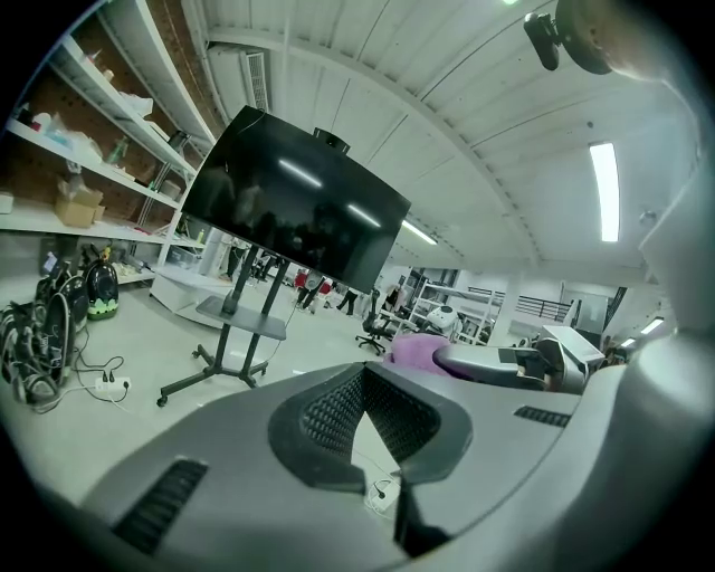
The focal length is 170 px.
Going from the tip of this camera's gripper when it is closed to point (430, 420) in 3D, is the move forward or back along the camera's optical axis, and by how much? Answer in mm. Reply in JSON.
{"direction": "back", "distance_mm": 55}

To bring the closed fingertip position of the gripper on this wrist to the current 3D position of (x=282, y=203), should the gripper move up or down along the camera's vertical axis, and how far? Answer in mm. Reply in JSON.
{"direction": "up", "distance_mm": 474}

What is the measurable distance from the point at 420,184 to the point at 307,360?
3068mm

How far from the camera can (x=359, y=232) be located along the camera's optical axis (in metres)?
1.006

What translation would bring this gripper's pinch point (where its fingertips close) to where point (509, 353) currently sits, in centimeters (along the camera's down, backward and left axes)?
(1.6, -1.3, -13.7)

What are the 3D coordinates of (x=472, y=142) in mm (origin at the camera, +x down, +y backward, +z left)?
(-1511, -1298, -1221)

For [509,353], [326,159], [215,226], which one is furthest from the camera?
[326,159]

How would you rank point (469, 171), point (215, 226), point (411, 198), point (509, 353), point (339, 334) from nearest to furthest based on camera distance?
point (509, 353)
point (215, 226)
point (469, 171)
point (411, 198)
point (339, 334)

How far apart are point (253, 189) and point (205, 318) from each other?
4.731 feet

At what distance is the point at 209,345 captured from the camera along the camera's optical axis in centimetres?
115.4

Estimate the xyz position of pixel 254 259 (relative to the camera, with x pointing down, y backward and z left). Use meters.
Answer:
(-0.134, -0.917, 0.633)

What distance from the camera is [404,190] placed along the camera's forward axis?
2.759m

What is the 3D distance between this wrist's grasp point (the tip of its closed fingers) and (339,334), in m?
3.389

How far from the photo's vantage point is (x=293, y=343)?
2077mm

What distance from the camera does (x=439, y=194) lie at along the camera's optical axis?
244.6cm

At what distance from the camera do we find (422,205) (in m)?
2.888

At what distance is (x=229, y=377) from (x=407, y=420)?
4.967 ft

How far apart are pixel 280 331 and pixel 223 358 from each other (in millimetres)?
851

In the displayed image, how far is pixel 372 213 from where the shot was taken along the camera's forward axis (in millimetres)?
1009

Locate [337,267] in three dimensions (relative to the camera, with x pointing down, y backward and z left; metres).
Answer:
(-0.087, -1.005, 0.127)

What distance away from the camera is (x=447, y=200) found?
2471mm

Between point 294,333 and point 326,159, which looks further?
point 294,333

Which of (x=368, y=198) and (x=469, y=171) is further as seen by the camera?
(x=469, y=171)

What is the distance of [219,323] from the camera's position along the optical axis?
138.7 cm

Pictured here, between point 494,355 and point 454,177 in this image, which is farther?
point 454,177

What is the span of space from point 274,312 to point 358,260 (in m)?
2.463

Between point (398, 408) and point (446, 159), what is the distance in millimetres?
2671
